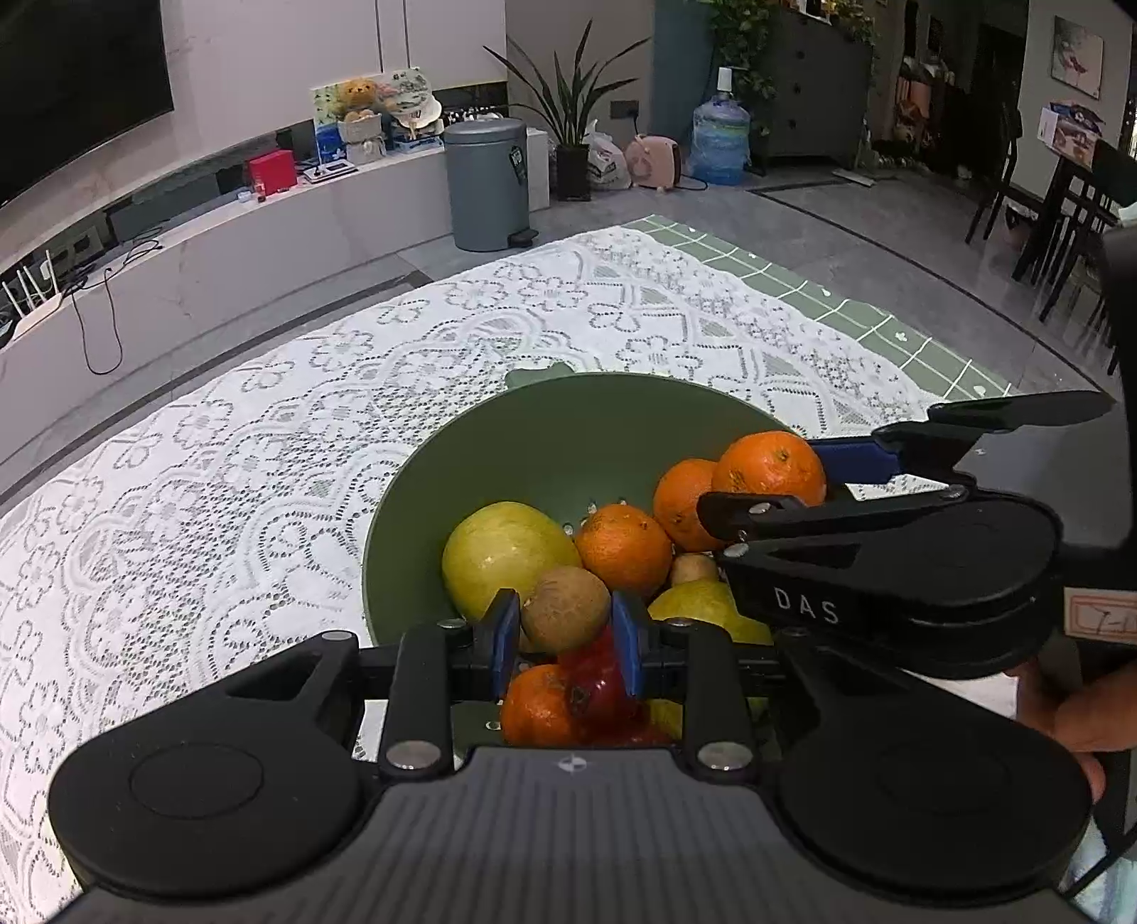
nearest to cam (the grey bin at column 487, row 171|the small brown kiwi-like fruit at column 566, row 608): The small brown kiwi-like fruit
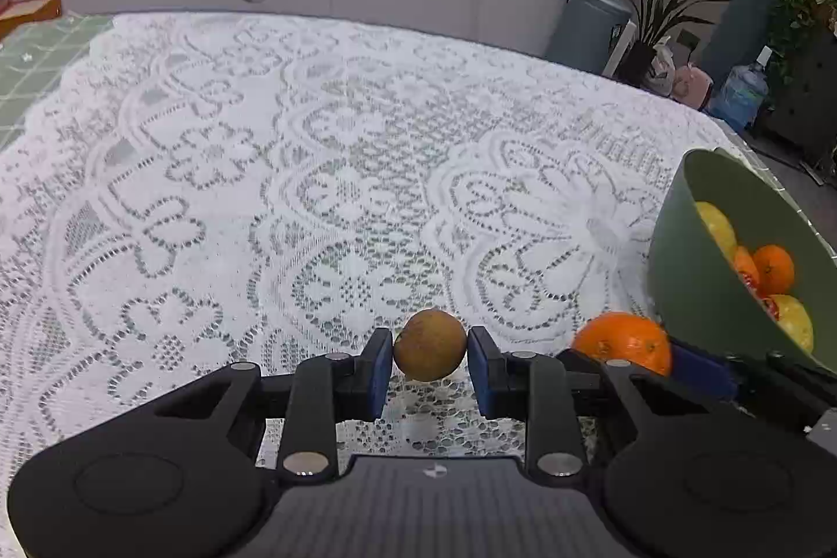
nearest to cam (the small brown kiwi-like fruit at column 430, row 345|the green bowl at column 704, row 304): The small brown kiwi-like fruit
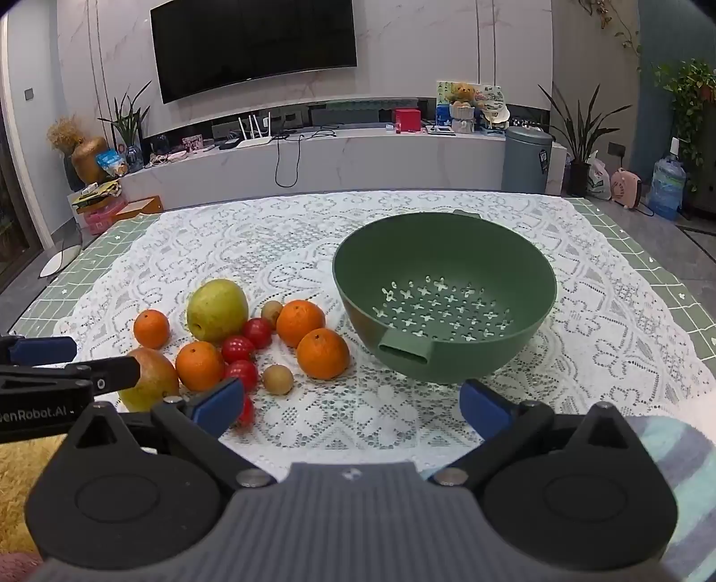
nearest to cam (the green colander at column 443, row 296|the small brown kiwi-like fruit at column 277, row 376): The small brown kiwi-like fruit
